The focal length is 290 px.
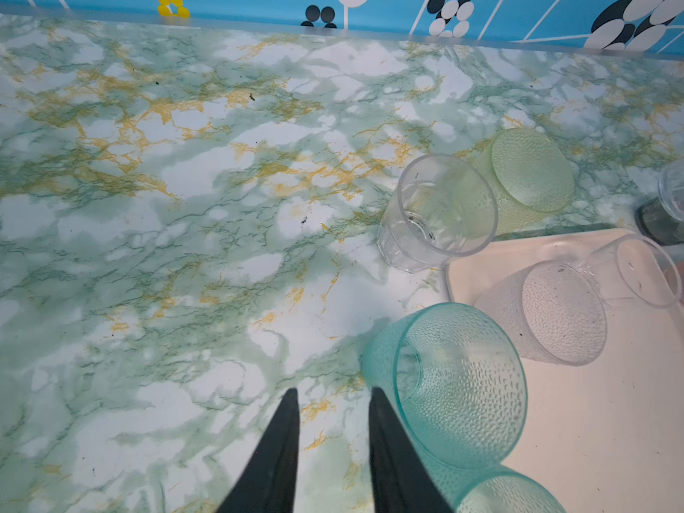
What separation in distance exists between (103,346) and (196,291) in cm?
7.9

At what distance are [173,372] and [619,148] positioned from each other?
0.610 m

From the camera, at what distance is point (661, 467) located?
29.4 cm

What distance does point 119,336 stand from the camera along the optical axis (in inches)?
9.37

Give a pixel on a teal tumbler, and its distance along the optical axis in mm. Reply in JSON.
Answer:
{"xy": [459, 386], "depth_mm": 223}

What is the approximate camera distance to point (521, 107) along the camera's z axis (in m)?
0.401

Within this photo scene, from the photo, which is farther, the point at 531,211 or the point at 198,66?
the point at 198,66

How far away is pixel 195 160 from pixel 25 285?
0.171 m

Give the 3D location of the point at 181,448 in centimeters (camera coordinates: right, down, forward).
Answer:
(-12.4, 13.8, 22.7)

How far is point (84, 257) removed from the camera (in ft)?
0.811

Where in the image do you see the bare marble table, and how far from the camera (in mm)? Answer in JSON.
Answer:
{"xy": [127, 222], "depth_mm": 262}

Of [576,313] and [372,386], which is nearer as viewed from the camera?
[372,386]

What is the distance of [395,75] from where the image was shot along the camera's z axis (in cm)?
37.4

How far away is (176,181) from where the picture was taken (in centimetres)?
28.1

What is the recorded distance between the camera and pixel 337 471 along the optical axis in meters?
0.244

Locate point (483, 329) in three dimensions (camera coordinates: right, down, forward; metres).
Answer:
(0.090, 0.043, 0.189)

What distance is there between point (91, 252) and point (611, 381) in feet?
1.685

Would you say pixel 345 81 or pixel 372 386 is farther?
pixel 345 81

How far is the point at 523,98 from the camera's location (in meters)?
0.407
